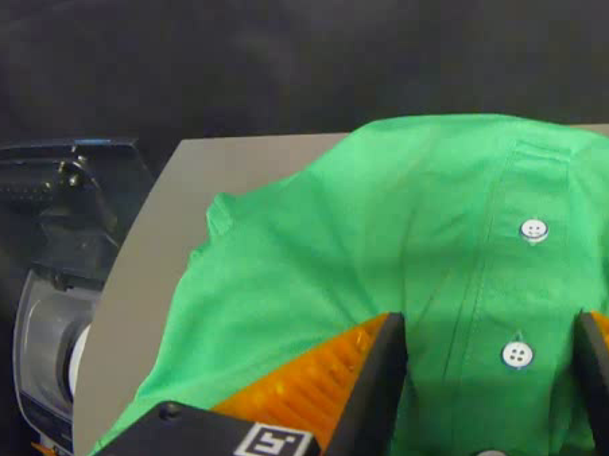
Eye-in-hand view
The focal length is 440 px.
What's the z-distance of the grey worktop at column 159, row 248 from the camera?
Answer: 22.7 cm.
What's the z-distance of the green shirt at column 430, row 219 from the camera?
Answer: 16.4 cm.
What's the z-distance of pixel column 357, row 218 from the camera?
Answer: 17.8 cm.
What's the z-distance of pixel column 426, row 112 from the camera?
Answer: 71.3 cm.
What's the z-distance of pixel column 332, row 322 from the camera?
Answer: 15.0 cm.
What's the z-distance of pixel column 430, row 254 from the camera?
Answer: 15.6 cm.
